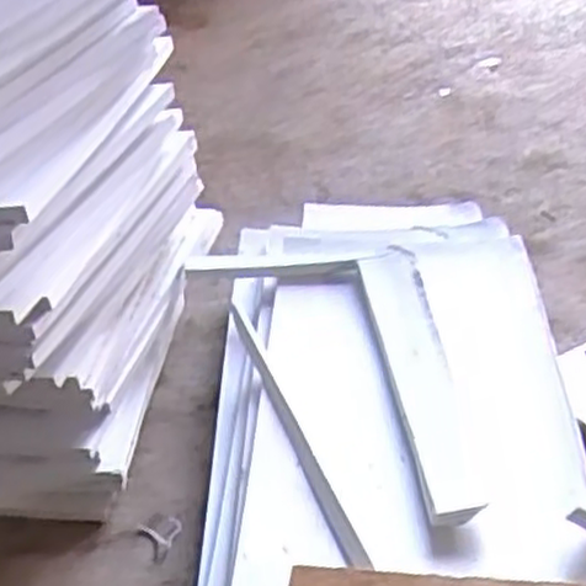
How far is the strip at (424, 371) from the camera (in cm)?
65.8
